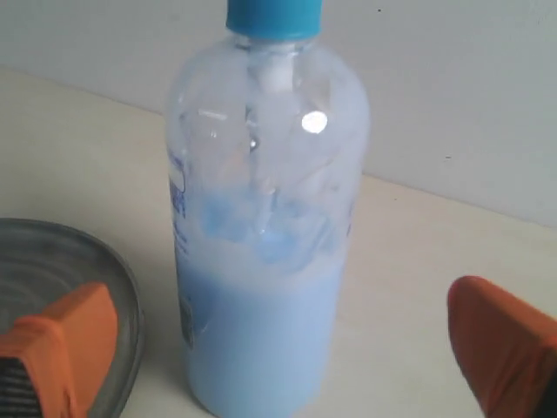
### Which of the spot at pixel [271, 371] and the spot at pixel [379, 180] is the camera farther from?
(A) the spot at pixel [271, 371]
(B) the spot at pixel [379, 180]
B

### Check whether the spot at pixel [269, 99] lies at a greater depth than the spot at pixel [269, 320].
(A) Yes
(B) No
B

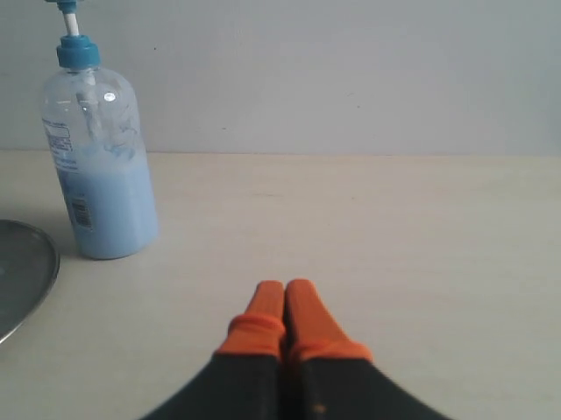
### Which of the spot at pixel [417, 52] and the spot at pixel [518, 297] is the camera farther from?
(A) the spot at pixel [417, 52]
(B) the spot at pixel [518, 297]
A

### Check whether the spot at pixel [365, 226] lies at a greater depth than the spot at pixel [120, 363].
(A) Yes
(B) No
A

